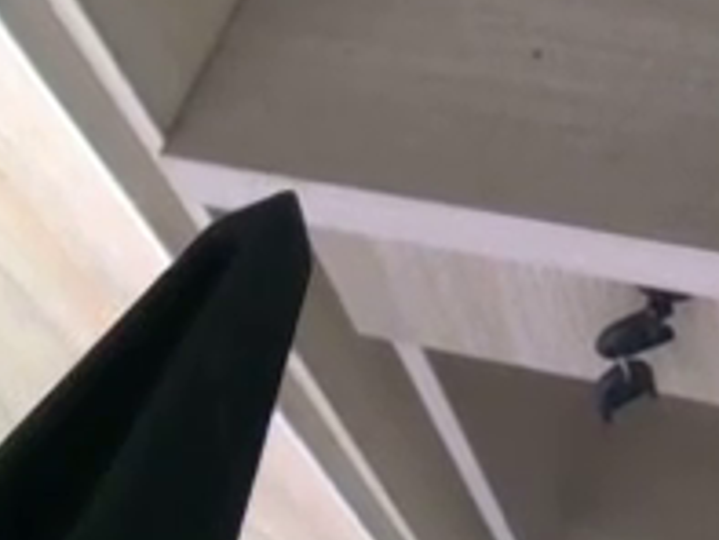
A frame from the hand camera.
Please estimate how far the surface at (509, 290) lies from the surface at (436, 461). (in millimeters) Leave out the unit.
329
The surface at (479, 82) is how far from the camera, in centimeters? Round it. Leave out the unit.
43
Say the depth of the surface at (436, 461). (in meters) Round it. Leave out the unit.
0.77
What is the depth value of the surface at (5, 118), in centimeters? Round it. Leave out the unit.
43
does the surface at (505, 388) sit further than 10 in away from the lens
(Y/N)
Y
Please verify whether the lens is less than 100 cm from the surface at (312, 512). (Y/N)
Y
